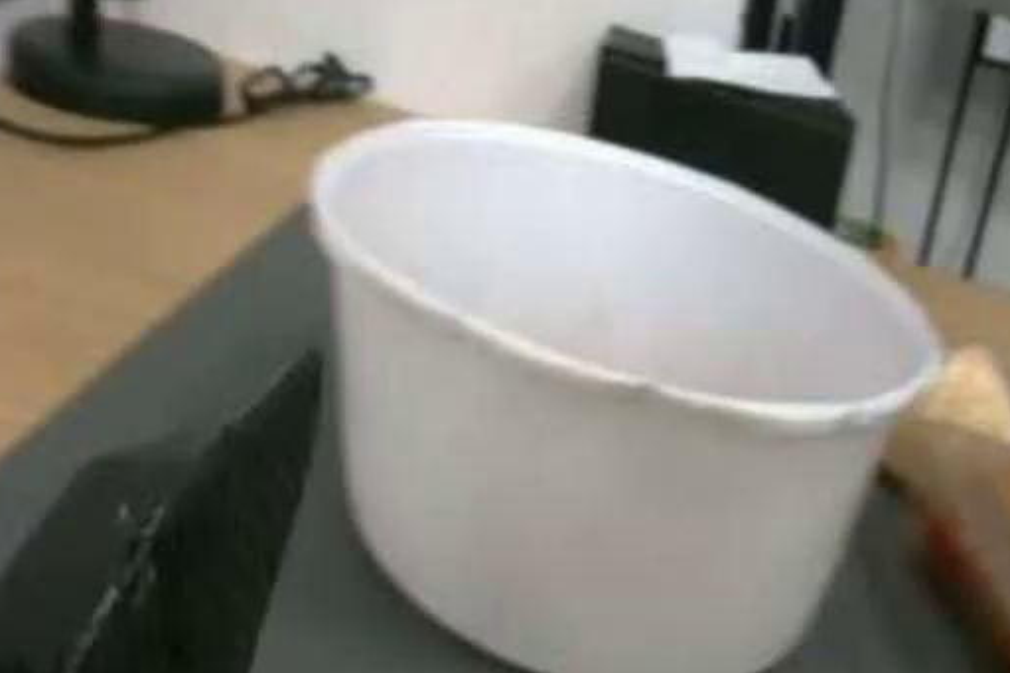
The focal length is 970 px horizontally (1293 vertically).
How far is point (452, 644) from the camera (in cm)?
32.1
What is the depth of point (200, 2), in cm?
89.8
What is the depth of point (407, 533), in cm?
31.3
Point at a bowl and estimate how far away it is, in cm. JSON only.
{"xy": [614, 411], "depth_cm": 26.9}
